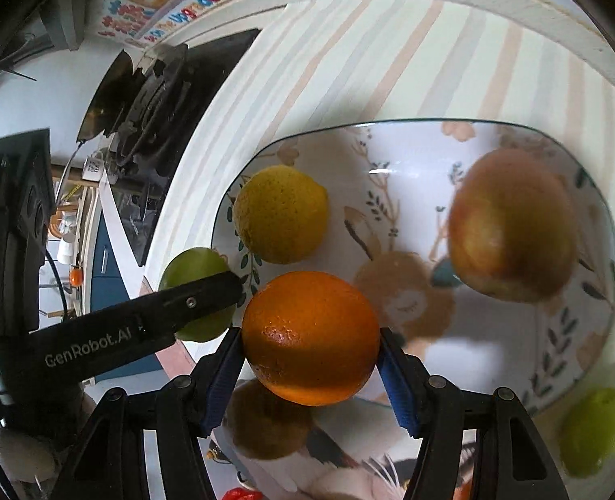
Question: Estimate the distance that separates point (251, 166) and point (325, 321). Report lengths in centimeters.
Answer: 13.7 cm

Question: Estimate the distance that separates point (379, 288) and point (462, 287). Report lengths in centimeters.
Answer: 4.9 cm

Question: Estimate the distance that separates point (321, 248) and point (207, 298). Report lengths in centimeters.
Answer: 8.1 cm

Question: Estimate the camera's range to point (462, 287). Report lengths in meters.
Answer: 0.117 m

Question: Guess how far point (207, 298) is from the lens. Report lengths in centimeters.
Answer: 11.6 cm

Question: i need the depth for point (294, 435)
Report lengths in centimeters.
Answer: 13.1 cm

